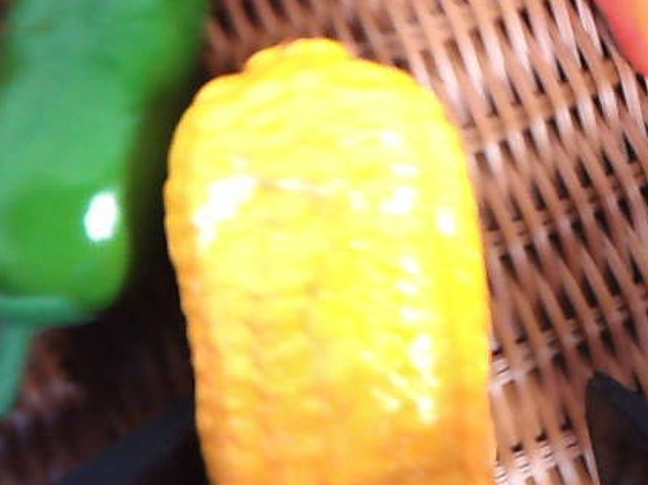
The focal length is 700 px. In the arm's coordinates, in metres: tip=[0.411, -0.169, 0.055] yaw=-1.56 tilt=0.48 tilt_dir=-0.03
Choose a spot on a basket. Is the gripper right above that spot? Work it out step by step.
Basket: pixel (645, 198)
Going straight down, the gripper lands at: (416, 395)
Gap right in the image ≈ 0.048 m
Gap up in the image ≈ 0.037 m
Image right, in the arm's axes = (cos(yaw), sin(yaw)) = (cos(-1.56), sin(-1.56)) = (0.011, -1.000)
Image up, in the arm's axes = (-sin(yaw), cos(yaw)) = (1.000, 0.011)
Move = gap right × image right + gap up × image up = 0.048 × (0.011, -1.000) + 0.037 × (1.000, 0.011) = (0.038, -0.048) m
Goal = tip + move = (0.411, -0.169) + (0.038, -0.048) = (0.449, -0.217) m
Length of the move = √(0.038² + (-0.048)²) = 0.061 m
Lined up (within 0.02 m)? 0.061 ≥ 0.02, so no
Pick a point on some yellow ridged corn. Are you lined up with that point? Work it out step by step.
Yellow ridged corn: pixel (330, 350)
Going straight down, the gripper lands at: (416, 395)
Gap right in the image ≈ -0.012 m
Gap up in the image ≈ 0.009 m
Image right, in the arm's axes = (cos(yaw), sin(yaw)) = (cos(-1.56), sin(-1.56)) = (0.011, -1.000)
Image up, in the arm's axes = (-sin(yaw), cos(yaw)) = (1.000, 0.011)
Move = gap right × image right + gap up × image up = -0.012 × (0.011, -1.000) + 0.009 × (1.000, 0.011) = (0.009, 0.012) m
Goal = tip + move = (0.411, -0.169) + (0.009, 0.012) = (0.420, -0.157) m
Length of the move = √(0.009² + 0.012²) = 0.015 m
Lined up (within 0.02 m)? 0.015 < 0.02, so yes
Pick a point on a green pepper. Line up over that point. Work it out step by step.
Green pepper: pixel (79, 120)
Going straight down, the gripper lands at: (416, 395)
Gap right in the image ≈ -0.053 m
Gap up in the image ≈ 0.045 m
Image right, in the arm's axes = (cos(yaw), sin(yaw)) = (cos(-1.56), sin(-1.56)) = (0.011, -1.000)
Image up, in the arm's axes = (-sin(yaw), cos(yaw)) = (1.000, 0.011)
Move = gap right × image right + gap up × image up = -0.053 × (0.011, -1.000) + 0.045 × (1.000, 0.011) = (0.044, 0.053) m
Goal = tip + move = (0.411, -0.169) + (0.044, 0.053) = (0.455, -0.116) m
Length of the move = √(0.044² + 0.053²) = 0.069 m
Already lined up (within 0.02 m)? 0.069 ≥ 0.02, so no
